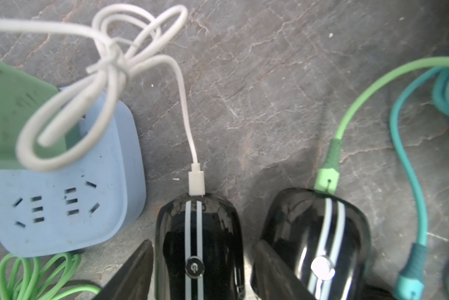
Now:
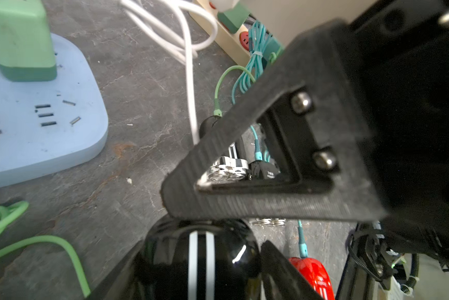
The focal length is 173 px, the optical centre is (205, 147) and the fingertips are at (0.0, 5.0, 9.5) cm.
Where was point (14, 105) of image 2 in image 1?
[51, 190]
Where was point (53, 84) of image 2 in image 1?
[79, 160]
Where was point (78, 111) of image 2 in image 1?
[98, 196]
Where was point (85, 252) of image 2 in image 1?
out of view
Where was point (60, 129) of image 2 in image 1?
[80, 219]
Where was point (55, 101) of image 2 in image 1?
[79, 184]
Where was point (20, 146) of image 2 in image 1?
[54, 236]
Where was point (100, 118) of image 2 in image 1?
[116, 204]
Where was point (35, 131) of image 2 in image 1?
[63, 221]
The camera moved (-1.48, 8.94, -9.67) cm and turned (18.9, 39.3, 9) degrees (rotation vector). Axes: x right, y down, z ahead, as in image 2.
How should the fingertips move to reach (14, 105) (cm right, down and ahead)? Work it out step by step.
Match in image 1: (51, 190)
Lens distortion: small
With the camera's turn undone = (51, 190) rotated by (-18.9, -39.3, -9) degrees = (-2113, 1317)
Shift in x = -2113 − 14 = -2127 px
Pixels from centre = -2113 − 205 = -2318 px
Depth = (focal length × move right − pixels from centre × move ahead) / shift = (173 × (-1.48) − (-2318) × (-9.67)) / (-2127) = (-256.04 − 22415.06) / (-2127) = -22671.1 / (-2127) = 10.7 cm
Right of the camera = (x − centre x) × depth / focal length = (14 − 205) × 10.7 / 173 = -11.8 cm
Down from the camera = (y − centre y) × depth / focal length = (105 − 147) × 10.7 / 173 = -2.6 cm
Offset = (right, down, depth) − fingertips = (-11.8, -2.6, 10.7) − (0.0, 5.0, 9.5) = (-11.8, -7.6, 1.2) cm
Would the fingertips close on that exact spot? no
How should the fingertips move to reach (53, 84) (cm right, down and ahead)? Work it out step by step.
Match in image 1: (79, 160)
Lens distortion: small
With the camera's turn undone = (79, 160) rotated by (-18.9, -39.3, -9) degrees = (-620, 471)
Shift in x = -620 − 53 = -673 px
Pixels from centre = -620 − 205 = -825 px
Depth = (focal length × move right − pixels from centre × move ahead) / shift = (173 × (-1.48) − (-825) × (-9.67)) / (-673) = (-256.04 − 7977.75) / (-673) = -8233.79 / (-673) = 12.2 cm
Right of the camera ≈ -10.7 cm
Down from the camera ≈ -4.2 cm
Offset = (right, down, depth) − fingertips = (-10.7, -4.2, 12.2) − (0.0, 5.0, 9.5) = (-10.7, -9.2, 2.7) cm
Would the fingertips close on that exact spot? no
